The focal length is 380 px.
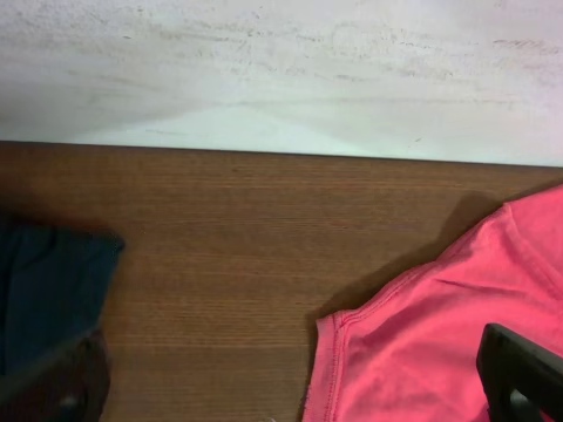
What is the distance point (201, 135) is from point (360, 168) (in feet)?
0.424

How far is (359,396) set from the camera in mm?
265

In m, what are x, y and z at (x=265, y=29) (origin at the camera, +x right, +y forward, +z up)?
(-0.007, 0.173, 0.083)

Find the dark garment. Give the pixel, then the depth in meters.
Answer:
[15, 292], 0.218 meters

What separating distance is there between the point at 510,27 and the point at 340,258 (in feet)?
0.597

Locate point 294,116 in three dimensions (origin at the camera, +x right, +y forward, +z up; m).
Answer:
(0.009, 0.253, 0.063)

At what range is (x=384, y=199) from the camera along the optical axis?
1.008ft

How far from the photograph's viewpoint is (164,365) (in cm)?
26.0

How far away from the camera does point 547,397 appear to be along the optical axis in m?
0.069

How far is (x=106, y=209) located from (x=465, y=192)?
0.940 ft

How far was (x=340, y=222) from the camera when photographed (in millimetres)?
299

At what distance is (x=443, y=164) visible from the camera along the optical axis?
0.321m

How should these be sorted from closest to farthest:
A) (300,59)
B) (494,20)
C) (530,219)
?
1. (494,20)
2. (300,59)
3. (530,219)

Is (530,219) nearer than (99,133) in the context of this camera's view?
No

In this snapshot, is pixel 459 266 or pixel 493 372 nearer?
pixel 493 372

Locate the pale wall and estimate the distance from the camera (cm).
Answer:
(296, 70), 20.4 cm

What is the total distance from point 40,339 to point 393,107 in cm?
25.0

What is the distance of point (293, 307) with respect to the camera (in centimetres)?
27.8

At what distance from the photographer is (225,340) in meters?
0.268
